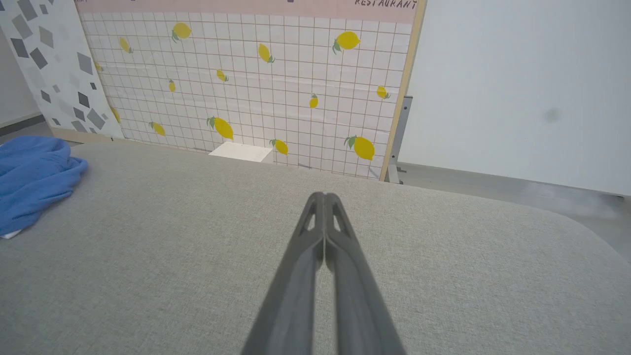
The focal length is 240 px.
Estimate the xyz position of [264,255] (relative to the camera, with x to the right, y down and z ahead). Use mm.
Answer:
(-57, 91, 280)

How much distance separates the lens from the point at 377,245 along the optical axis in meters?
0.301

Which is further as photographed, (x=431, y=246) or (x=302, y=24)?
(x=302, y=24)

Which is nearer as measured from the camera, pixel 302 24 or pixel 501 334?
pixel 501 334

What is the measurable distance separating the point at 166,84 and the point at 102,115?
46.7 centimetres

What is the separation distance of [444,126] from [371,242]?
0.830 metres

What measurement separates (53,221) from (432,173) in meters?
1.151

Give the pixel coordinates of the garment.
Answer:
[30,182]

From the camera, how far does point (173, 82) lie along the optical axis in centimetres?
96.6

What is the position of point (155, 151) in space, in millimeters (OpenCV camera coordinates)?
(-336, -52, 507)

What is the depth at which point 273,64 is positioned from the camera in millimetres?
840

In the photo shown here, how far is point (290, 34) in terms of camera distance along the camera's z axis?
0.781 metres

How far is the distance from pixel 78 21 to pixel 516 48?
5.308 ft

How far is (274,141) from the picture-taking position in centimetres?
99.7

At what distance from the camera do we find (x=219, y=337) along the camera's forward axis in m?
0.208

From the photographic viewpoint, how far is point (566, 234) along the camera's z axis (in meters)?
0.346

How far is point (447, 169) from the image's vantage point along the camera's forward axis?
3.420ft

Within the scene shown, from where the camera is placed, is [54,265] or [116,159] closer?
[54,265]
